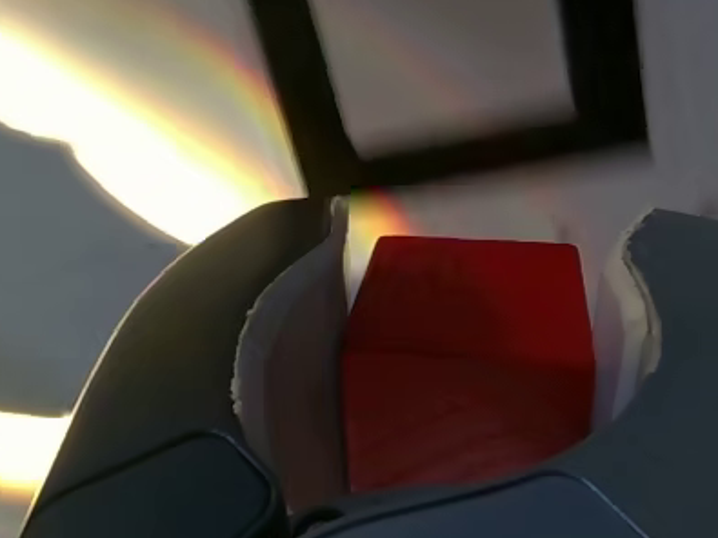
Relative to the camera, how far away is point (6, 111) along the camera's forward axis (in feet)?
0.725

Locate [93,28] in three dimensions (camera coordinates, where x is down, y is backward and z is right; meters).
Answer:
(-0.069, -0.203, -0.077)

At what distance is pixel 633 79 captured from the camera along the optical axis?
0.591 ft

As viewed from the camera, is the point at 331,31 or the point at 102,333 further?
the point at 102,333

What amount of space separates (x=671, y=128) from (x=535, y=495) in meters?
0.147

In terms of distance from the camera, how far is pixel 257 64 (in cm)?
19.8

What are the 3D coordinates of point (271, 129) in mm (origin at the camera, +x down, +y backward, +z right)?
(-40, -206, -25)

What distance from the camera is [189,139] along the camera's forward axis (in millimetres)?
213

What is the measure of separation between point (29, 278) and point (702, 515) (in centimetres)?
24.1

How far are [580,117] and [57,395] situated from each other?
0.713 ft

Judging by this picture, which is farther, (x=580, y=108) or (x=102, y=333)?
(x=102, y=333)

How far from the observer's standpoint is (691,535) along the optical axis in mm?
62

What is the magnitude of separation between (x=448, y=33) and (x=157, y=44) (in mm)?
82

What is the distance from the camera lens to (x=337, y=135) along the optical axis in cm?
20.3

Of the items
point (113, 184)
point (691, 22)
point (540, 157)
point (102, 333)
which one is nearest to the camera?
point (691, 22)

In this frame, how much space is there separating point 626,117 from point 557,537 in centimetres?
14.8

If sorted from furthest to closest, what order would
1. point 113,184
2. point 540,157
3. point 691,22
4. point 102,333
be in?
point 102,333, point 113,184, point 540,157, point 691,22

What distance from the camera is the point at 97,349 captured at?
26.0cm

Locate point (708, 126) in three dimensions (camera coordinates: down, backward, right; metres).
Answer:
(-0.036, -0.182, 0.089)

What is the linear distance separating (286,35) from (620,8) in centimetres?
8.6

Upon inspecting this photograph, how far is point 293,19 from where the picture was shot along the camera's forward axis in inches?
7.48

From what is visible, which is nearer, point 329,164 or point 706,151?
point 706,151

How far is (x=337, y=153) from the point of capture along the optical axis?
0.674ft
